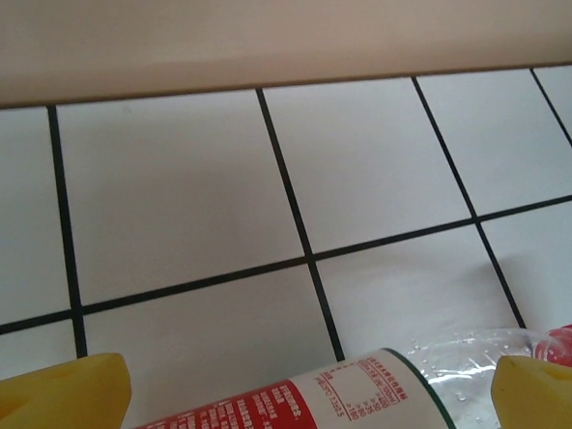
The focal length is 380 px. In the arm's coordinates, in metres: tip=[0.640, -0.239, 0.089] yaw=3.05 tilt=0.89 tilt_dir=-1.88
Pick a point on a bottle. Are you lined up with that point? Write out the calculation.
Bottle: at (288, 415)
Going straight down, the gripper lands at: (302, 375)
Gap right in the picture: about -0.004 m
Gap up in the picture: about -0.009 m
Picture right, in the arm's axes = (cos(yaw), sin(yaw)) = (cos(3.05), sin(3.05)) = (-0.996, 0.091)
Picture up, in the arm's axes = (-sin(yaw), cos(yaw)) = (-0.091, -0.996)
Move = gap right * picture right + gap up * picture up = -0.004 * (-0.996, 0.091) + (-0.009) * (-0.091, -0.996) = (0.005, 0.009) m
Goal = tip + move = (0.640, -0.239) + (0.005, 0.009) = (0.645, -0.230) m
Length of the move = sqrt(0.005^2 + 0.009^2) = 0.010 m
Lined up (within 0.02 m)? 0.010 < 0.02, so yes
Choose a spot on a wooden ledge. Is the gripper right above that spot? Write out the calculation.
Wooden ledge: at (288, 48)
Going straight down, the gripper lands at: (302, 375)
Gap right in the picture: about 0.000 m
Gap up in the picture: about 0.160 m
Picture right, in the arm's axes = (cos(yaw), sin(yaw)) = (cos(3.05), sin(3.05)) = (-0.996, 0.091)
Picture up, in the arm's axes = (-sin(yaw), cos(yaw)) = (-0.091, -0.996)
Move = gap right * picture right + gap up * picture up = 0.000 * (-0.996, 0.091) + 0.160 * (-0.091, -0.996) = (-0.015, -0.159) m
Goal = tip + move = (0.640, -0.239) + (-0.015, -0.159) = (0.625, -0.398) m
Length of the move = sqrt((-0.015)^2 + (-0.159)^2) = 0.160 m
Lined up (within 0.02 m)? 0.160 >= 0.02, so no
